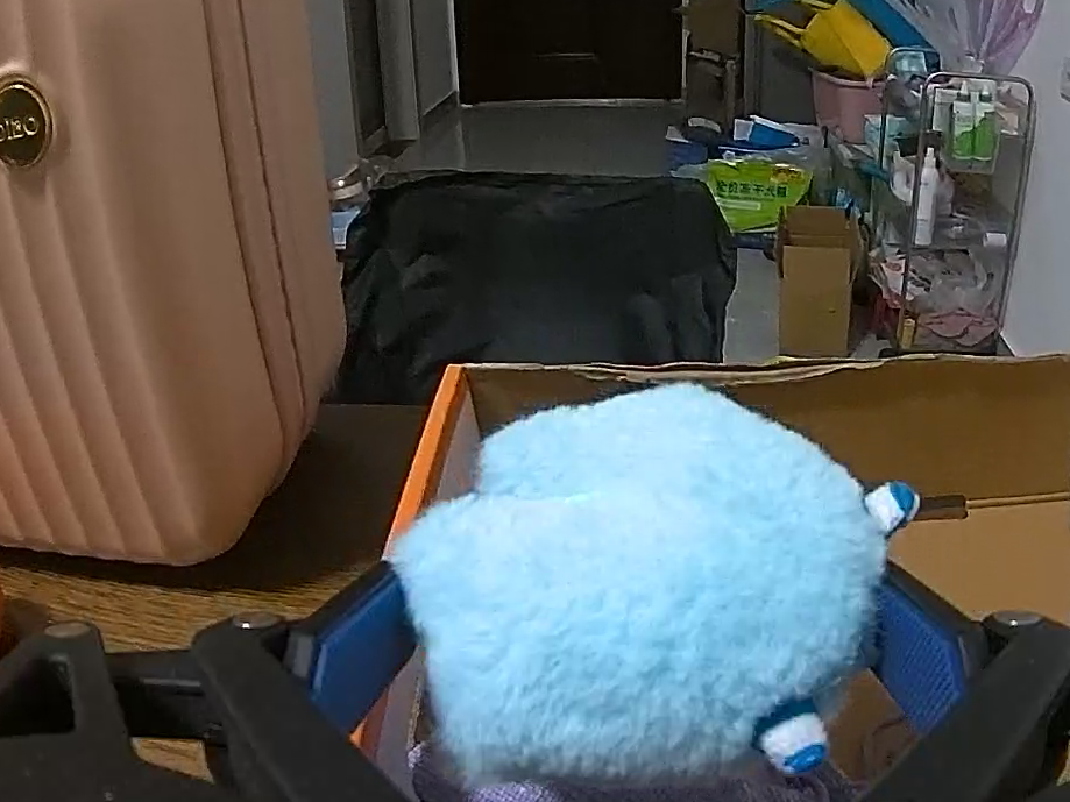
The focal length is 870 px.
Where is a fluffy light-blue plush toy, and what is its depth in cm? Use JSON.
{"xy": [647, 591], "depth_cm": 12.2}
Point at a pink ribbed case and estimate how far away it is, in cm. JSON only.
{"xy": [85, 349], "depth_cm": 23.3}
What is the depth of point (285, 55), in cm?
29.3
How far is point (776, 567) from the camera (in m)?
0.127
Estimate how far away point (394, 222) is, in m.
1.105
